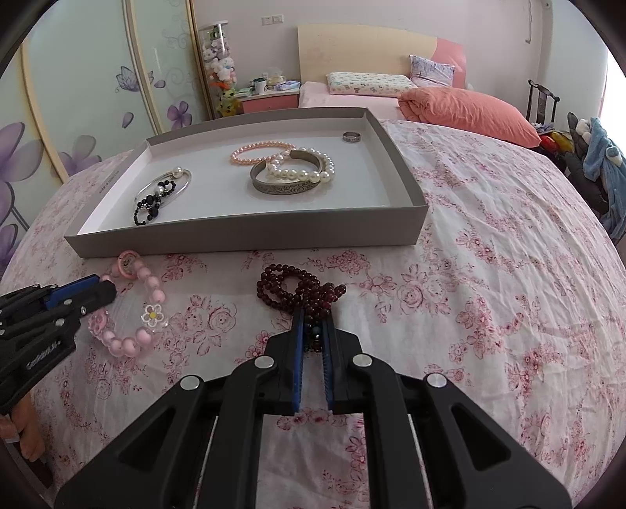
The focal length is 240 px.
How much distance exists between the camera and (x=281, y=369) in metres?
0.07

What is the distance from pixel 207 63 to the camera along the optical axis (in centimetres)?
137.0

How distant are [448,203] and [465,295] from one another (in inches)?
3.70

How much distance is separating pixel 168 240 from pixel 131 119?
1.45 m

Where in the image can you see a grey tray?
(250,237)

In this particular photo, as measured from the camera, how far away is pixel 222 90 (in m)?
1.59

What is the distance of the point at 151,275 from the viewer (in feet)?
0.49

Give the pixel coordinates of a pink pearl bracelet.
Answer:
[259, 152]

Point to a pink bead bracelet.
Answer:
(132, 309)

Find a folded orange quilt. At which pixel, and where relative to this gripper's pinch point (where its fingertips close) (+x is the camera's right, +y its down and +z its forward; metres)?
(465, 107), offset (0.682, -0.691, 0.638)

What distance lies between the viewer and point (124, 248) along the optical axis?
155 mm

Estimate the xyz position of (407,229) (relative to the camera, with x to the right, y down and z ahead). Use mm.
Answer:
(60, -16, 145)

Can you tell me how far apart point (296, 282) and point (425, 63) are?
7.148 ft

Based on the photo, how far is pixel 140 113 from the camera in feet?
3.27

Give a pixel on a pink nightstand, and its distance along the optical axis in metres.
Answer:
[270,100], 1.557 metres

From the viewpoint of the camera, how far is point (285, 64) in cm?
157.8

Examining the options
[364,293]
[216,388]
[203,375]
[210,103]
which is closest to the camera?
[216,388]

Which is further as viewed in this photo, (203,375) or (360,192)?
(360,192)

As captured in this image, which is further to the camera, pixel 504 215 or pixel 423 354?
pixel 504 215

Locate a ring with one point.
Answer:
[351,137]

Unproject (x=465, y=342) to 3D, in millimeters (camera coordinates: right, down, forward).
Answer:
(87, 51, 112)

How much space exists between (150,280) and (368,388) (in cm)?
15.8

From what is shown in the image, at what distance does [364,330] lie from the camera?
12.4cm
